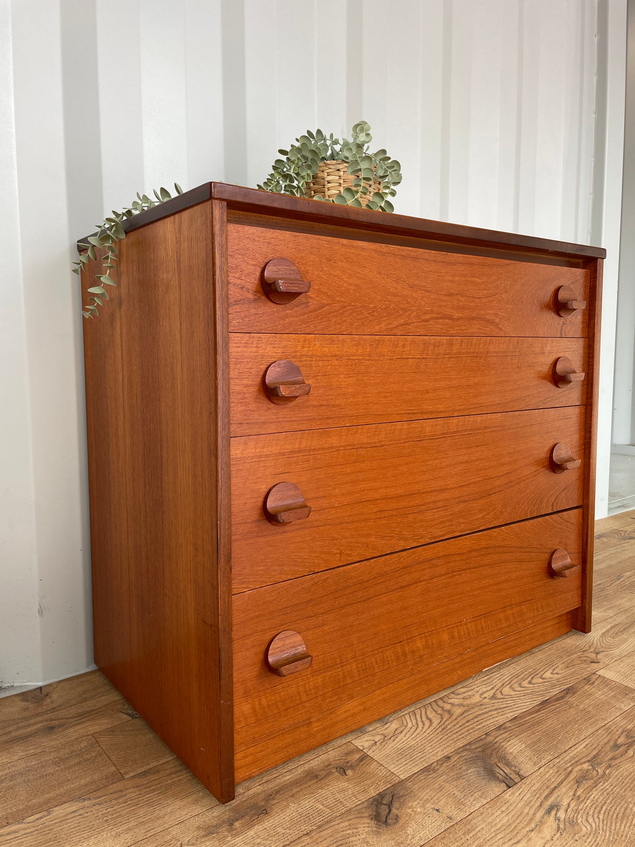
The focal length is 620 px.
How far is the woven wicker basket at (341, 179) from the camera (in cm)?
106.2
